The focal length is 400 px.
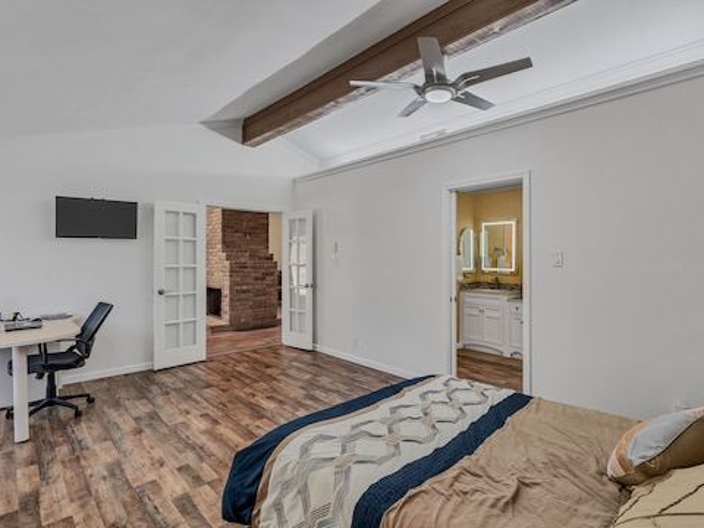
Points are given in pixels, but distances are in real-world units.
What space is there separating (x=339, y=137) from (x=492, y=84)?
2.44m

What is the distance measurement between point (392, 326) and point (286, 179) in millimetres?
2851

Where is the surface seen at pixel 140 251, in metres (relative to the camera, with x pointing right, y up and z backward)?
(-2.47, 0.15, -4.93)

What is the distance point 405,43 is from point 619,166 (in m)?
1.86

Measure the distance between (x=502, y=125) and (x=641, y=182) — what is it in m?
1.26

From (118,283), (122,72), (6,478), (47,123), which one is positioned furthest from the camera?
(118,283)

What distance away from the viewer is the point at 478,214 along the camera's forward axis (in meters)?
6.10

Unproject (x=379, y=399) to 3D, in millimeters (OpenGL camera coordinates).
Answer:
(155, -735, -2172)

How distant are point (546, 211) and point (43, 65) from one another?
3.69 metres

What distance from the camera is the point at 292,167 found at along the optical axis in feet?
20.3

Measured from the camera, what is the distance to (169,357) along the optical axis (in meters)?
4.98

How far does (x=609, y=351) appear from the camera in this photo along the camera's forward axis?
2.90 meters

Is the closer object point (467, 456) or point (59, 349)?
point (467, 456)

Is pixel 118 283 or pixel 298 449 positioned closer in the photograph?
pixel 298 449

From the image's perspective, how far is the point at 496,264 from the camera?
593 centimetres

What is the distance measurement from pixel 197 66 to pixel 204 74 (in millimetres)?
200

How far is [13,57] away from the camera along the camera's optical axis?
250 cm

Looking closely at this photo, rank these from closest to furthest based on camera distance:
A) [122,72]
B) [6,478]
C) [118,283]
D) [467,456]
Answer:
[467,456], [6,478], [122,72], [118,283]

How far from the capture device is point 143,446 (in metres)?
2.97

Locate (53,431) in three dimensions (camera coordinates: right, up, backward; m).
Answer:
(-2.27, -1.29, -3.25)

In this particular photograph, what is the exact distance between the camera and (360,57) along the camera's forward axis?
3.56 m

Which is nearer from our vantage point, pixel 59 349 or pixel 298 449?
pixel 298 449

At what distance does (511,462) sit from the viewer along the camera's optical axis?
149cm
